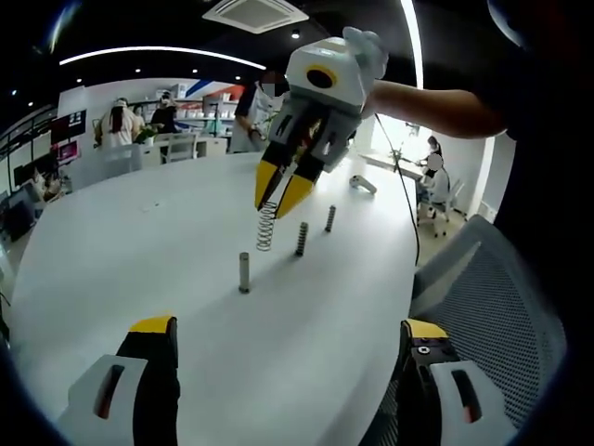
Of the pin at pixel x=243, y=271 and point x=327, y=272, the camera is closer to the pin at pixel x=243, y=271.
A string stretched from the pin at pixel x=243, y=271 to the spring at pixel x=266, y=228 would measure 6.4 centimetres.
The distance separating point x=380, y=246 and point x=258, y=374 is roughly 33.9 centimetres.
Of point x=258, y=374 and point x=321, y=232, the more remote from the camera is point x=321, y=232.
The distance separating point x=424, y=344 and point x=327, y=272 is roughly 22.8 centimetres.
